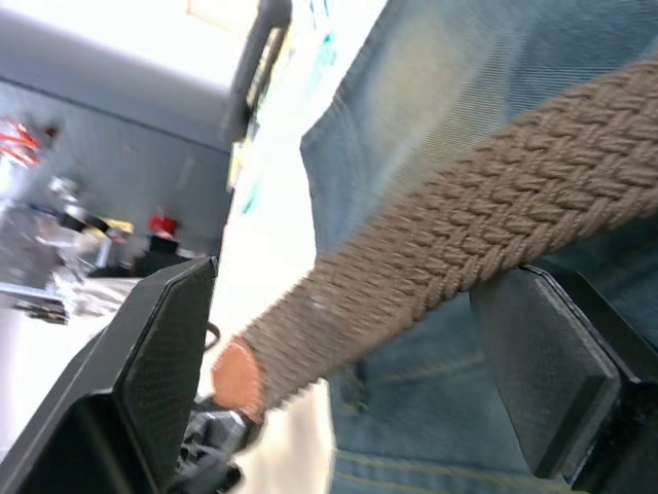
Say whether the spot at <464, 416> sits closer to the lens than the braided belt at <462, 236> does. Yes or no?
No.
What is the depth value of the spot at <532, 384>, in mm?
72
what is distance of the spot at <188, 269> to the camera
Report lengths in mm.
88
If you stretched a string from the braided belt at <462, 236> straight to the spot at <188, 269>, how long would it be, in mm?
61
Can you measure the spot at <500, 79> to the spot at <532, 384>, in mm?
137
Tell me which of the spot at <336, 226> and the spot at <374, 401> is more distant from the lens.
spot at <336, 226>
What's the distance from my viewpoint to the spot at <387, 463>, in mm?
171
